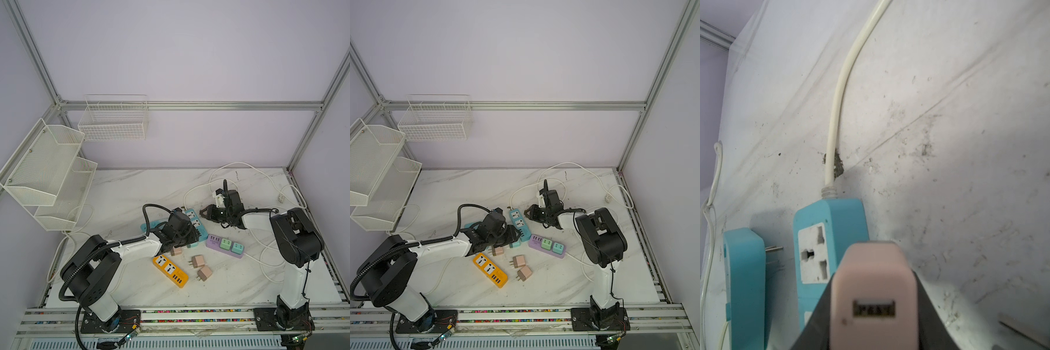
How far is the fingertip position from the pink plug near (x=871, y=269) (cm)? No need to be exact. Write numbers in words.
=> Four centimetres.
